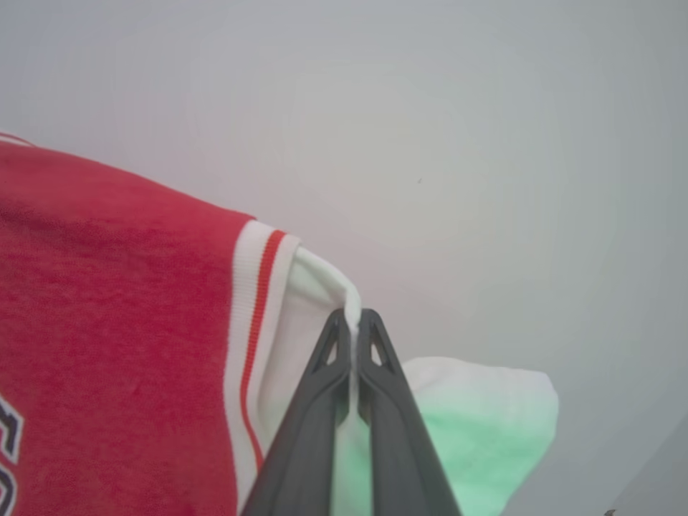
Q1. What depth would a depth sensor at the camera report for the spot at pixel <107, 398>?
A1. 141mm

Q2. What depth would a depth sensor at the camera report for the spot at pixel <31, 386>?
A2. 141mm

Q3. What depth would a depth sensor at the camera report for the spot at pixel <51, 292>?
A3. 139mm

